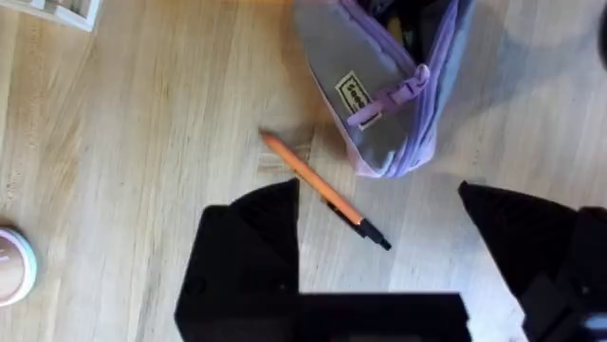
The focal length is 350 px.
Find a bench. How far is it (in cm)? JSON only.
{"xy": [113, 171], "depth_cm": 34.3}
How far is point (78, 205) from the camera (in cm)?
35.0
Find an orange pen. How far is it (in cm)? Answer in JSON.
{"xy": [322, 190], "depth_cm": 30.5}
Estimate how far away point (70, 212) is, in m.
0.352
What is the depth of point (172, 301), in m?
0.339
